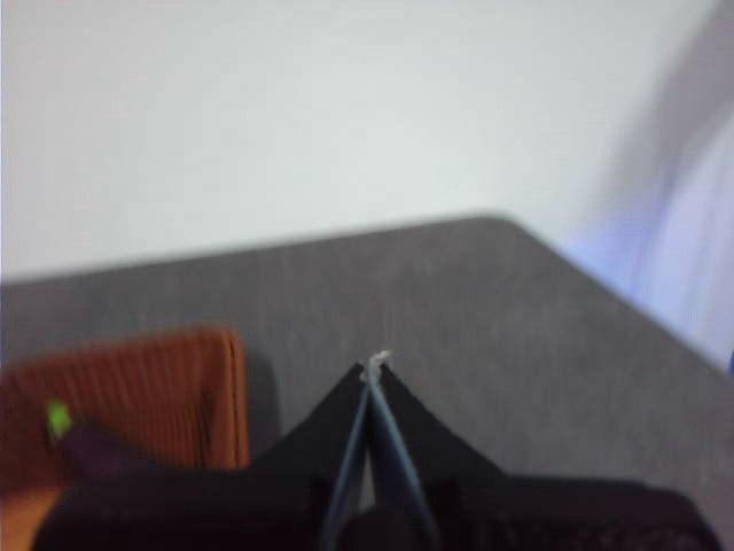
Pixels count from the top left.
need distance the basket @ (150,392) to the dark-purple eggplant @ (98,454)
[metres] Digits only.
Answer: 0.108
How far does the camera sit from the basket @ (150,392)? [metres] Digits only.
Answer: 0.459
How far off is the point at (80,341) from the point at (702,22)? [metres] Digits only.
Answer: 0.934
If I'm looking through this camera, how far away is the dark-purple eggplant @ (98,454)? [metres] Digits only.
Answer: 0.353
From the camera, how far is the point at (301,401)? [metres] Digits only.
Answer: 0.465
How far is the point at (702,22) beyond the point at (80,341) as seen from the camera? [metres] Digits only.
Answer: 0.201
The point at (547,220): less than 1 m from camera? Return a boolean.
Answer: True
